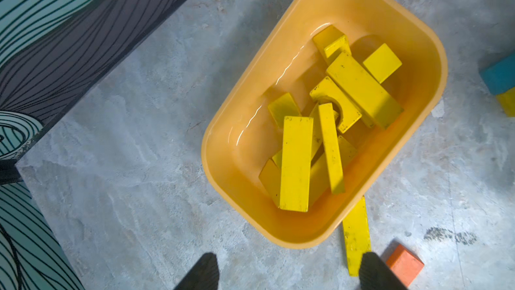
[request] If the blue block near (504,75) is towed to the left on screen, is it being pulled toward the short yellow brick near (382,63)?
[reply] yes
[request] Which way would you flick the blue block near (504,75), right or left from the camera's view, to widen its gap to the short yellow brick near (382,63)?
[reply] right
